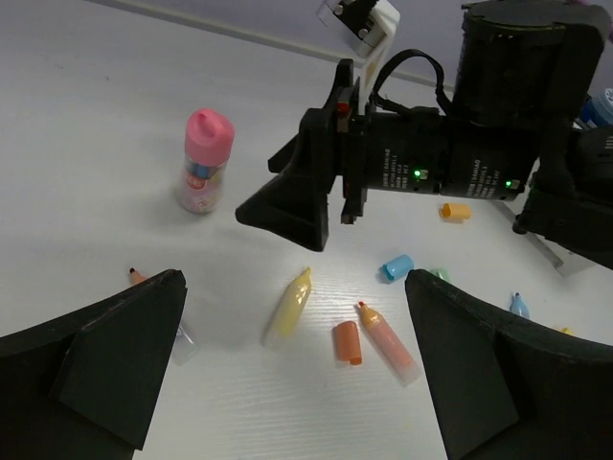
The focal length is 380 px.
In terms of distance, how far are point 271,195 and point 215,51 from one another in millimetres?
372

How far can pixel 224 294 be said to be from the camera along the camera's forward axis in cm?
38.2

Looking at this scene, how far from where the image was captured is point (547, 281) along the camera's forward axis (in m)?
0.562

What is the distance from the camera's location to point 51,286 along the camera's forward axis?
0.329 meters

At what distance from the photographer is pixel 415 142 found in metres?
0.244

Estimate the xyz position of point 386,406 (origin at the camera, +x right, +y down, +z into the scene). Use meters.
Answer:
(0.081, 0.179, 0.389)

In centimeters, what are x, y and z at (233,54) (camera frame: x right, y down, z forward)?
(-11.2, -26.6, 54.7)

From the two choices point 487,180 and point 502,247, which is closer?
point 487,180

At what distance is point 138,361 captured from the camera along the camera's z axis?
0.112m

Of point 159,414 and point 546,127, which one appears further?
point 159,414

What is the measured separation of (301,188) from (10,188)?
29.6 centimetres

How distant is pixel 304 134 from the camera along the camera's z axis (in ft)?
0.725

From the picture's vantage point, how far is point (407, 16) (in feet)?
2.040

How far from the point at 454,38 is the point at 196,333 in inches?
25.87

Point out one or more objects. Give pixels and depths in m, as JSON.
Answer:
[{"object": "yellow stick", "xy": [289, 307], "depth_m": 0.390}]

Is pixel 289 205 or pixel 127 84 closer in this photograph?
pixel 289 205

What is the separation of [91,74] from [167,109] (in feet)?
0.312

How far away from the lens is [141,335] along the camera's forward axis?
0.114 m
